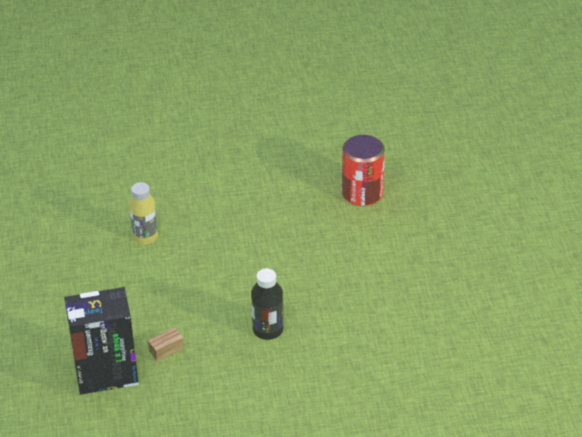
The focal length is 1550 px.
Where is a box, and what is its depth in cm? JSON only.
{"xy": [102, 340], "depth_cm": 235.5}
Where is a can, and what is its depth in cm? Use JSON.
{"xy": [363, 169], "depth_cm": 267.5}
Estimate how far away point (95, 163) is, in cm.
283.0
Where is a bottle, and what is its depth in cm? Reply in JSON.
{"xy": [143, 214], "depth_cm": 262.6}
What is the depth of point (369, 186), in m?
2.70
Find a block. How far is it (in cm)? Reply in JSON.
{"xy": [165, 344], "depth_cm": 246.7}
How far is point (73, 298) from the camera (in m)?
2.36
